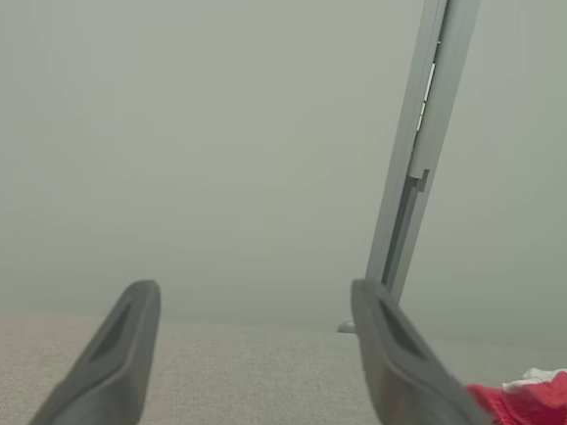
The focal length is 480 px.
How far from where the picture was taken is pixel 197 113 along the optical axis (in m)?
0.669

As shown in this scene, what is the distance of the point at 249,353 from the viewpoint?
414 mm

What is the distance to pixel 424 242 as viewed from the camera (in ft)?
2.500

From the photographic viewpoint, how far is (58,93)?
25.38 inches

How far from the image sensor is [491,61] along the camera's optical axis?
69.4 cm

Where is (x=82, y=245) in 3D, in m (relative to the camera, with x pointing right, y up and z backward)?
(-0.298, -0.049, -0.703)

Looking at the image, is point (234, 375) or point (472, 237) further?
point (472, 237)

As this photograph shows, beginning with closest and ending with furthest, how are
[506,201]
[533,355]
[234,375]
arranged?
[234,375], [533,355], [506,201]

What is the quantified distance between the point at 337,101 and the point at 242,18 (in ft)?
0.542

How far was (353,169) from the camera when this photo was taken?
2.333 ft

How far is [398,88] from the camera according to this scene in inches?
27.04

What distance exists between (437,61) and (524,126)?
0.535 feet

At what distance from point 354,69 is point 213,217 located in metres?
0.285

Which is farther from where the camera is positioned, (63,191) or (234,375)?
(63,191)

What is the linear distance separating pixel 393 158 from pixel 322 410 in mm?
453

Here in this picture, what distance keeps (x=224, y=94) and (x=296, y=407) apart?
45.3 centimetres

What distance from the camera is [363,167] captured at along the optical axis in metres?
0.712

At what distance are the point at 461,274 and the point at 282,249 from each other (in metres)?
0.296

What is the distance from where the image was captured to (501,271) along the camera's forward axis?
2.568ft

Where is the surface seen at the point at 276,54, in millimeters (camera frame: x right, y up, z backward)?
(-9, 207, -659)

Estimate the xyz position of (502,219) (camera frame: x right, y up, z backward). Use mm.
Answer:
(340, -13, -759)

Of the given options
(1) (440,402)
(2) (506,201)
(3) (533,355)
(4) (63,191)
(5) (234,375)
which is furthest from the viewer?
(2) (506,201)

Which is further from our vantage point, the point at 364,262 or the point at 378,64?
the point at 364,262
